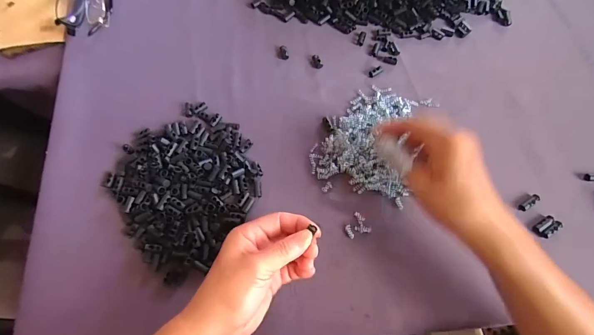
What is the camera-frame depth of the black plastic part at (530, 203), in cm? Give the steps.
Opposite edges: (519, 210), (537, 194)
Real size across the view ≈ 2.7 cm
Size in pixels = √((537 - 519)² + (210 - 194)²) = 24 px
Focal length ≈ 330 px
Distance from the camera = focal length × real size / size in pixels = 330 × 2.7 / 24 = 37.1 cm
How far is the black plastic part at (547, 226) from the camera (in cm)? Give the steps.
Opposite edges: (537, 235), (556, 219)
Real size across the view ≈ 2.7 cm
Size in pixels = √((556 - 537)² + (235 - 219)²) = 25 px
Distance from the camera = focal length × real size / size in pixels = 330 × 2.7 / 25 = 35.6 cm
